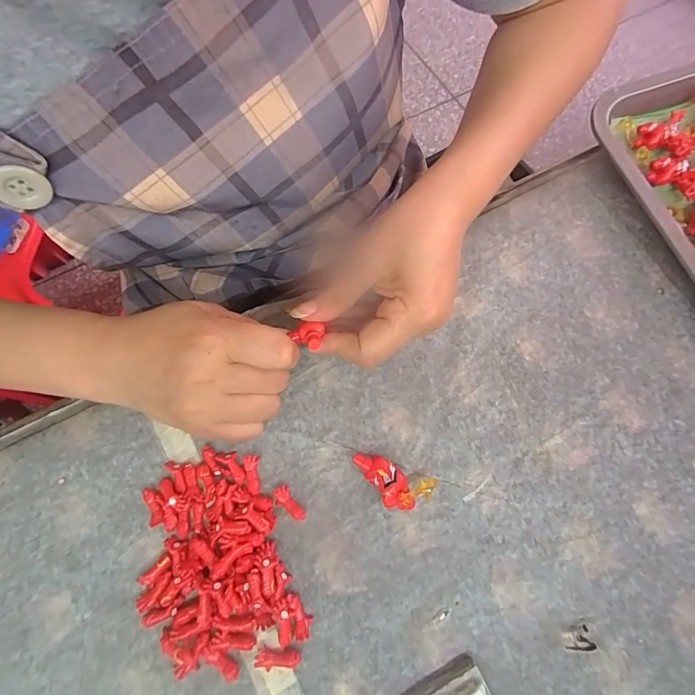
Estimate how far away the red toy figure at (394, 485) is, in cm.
23.5
